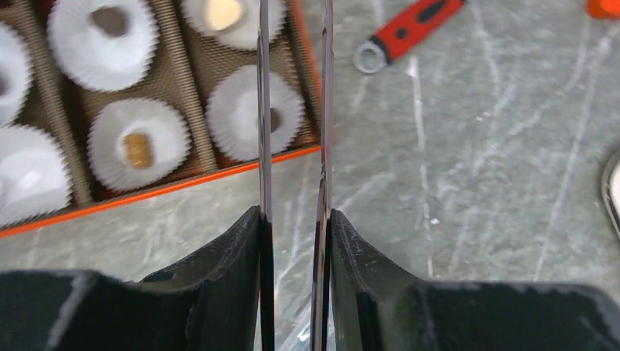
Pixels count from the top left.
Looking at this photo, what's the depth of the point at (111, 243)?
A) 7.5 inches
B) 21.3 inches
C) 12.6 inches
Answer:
C
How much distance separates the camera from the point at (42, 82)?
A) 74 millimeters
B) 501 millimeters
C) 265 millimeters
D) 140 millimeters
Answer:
C
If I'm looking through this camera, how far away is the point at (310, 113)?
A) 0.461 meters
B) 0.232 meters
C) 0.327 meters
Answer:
C
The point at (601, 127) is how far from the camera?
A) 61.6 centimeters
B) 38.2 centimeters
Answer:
B
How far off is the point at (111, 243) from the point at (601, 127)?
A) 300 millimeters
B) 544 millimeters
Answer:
B
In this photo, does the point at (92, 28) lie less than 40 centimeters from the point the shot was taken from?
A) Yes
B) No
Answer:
A
